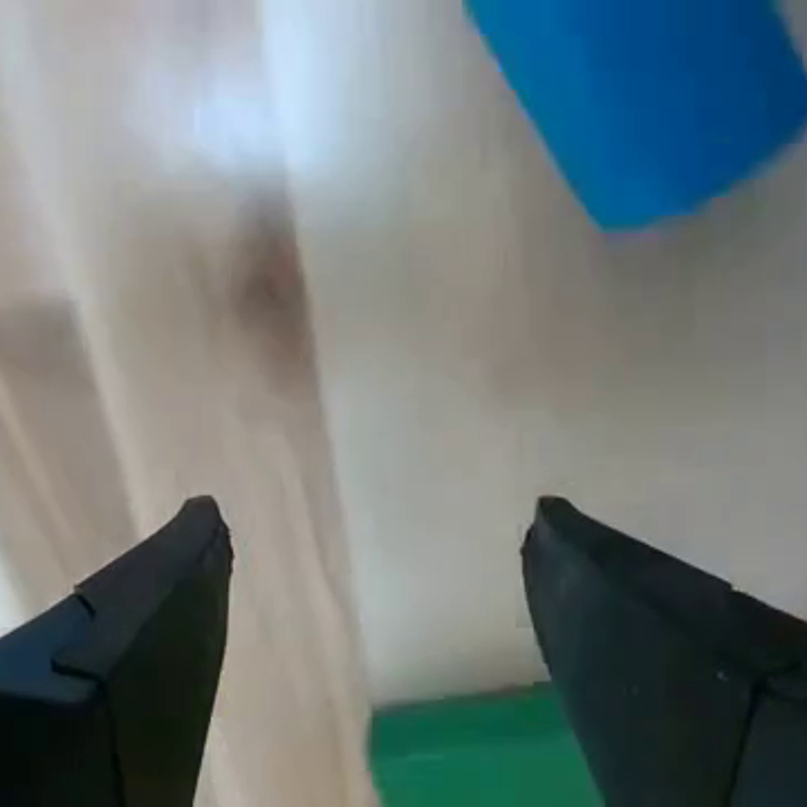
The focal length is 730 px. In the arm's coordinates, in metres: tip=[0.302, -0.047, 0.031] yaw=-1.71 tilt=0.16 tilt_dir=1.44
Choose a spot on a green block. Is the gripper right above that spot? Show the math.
Green block: at (476, 752)
Spot straight below the gripper: (385, 461)
Error right in the picture ≈ 0.021 m
Error up in the picture ≈ -0.064 m
Picture right, in the arm's axes = (cos(yaw), sin(yaw)) = (cos(-1.71), sin(-1.71)) = (-0.139, -0.990)
Picture up, in the arm's axes = (-sin(yaw), cos(yaw)) = (0.990, -0.139)
Move = error right · picture right + error up · picture up = 0.021 · (-0.139, -0.990) + (-0.064) · (0.990, -0.139) = (-0.066, -0.012) m
New position = tip + move = (0.302, -0.047) + (-0.066, -0.012) = (0.236, -0.059) m
Distance to move = √((-0.066)² + (-0.012)²) = 0.067 m
Lined up (within 0.02 m)? 0.067 ≥ 0.02, so no
